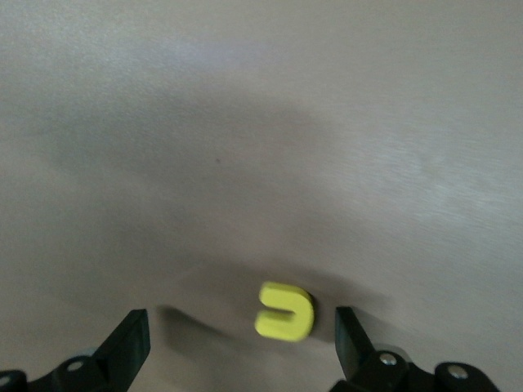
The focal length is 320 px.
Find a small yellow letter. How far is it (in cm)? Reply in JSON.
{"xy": [288, 310], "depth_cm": 14.6}
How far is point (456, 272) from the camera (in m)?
0.138
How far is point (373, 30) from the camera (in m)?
0.128
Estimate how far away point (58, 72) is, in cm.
14.3
